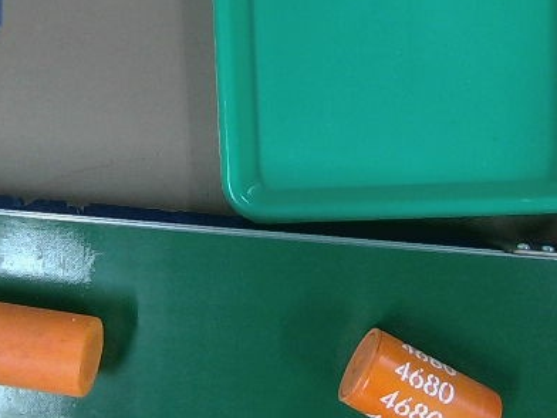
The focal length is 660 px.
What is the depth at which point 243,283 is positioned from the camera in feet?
1.274

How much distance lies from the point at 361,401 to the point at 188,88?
232 mm

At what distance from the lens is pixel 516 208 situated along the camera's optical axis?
16.66 inches

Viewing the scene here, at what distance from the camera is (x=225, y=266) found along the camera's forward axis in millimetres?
387

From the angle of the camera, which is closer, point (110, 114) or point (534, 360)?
point (534, 360)

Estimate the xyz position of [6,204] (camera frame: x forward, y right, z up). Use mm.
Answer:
(457, -186, 3)

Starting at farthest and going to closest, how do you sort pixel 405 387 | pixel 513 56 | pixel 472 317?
pixel 513 56 > pixel 472 317 > pixel 405 387

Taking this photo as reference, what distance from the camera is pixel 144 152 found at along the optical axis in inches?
17.79

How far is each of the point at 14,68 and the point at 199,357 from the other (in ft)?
0.756

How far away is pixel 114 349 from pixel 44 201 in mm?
125

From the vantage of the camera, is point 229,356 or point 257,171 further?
point 257,171

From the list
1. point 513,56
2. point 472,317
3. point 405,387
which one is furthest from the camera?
point 513,56

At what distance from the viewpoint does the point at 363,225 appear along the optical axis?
44.6 centimetres

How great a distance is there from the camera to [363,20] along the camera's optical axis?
0.438 meters

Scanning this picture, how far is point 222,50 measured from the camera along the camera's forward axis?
1.379 ft

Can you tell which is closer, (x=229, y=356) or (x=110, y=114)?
(x=229, y=356)

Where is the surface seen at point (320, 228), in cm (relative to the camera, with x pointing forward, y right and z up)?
(44.3, 2.8, -1.3)

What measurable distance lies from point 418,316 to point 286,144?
14.3cm

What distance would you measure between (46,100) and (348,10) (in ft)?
0.690

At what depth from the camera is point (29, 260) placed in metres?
0.391

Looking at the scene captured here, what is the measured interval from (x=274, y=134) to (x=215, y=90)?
5.0cm

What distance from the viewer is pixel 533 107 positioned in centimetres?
44.0

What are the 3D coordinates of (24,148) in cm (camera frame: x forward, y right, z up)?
(45.4, -17.2, 4.1)
